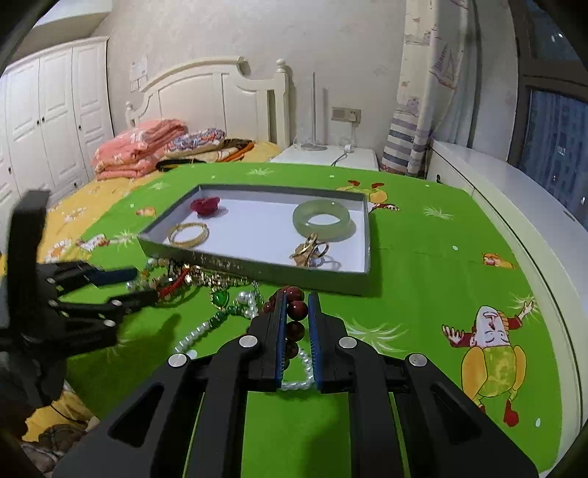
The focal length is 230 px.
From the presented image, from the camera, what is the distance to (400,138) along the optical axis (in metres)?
0.883

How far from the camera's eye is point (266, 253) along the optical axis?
0.883ft

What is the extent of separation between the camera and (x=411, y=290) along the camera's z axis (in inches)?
8.45

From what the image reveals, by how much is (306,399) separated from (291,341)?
69 millimetres

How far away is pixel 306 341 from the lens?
177 mm

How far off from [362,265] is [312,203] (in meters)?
0.126

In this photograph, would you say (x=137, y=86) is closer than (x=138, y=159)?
No

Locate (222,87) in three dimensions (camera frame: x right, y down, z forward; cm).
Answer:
(-48.2, -102.3, 118.2)

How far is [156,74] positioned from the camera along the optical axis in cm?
116.4

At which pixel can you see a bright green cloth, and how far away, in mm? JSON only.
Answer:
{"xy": [422, 279], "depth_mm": 226}

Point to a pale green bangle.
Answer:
(323, 219)

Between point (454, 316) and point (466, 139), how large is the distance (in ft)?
2.812

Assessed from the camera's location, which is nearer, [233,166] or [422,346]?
[422,346]

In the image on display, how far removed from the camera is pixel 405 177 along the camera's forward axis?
0.471m

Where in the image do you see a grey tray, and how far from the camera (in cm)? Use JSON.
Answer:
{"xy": [257, 268], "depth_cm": 22.2}

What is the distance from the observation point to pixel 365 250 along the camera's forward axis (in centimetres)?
24.0

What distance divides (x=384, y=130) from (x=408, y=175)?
21.19 inches

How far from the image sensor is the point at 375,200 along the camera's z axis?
0.375m

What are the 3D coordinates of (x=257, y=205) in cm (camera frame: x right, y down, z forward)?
(-6.1, -6.0, 36.0)

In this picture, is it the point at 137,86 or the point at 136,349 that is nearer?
the point at 136,349
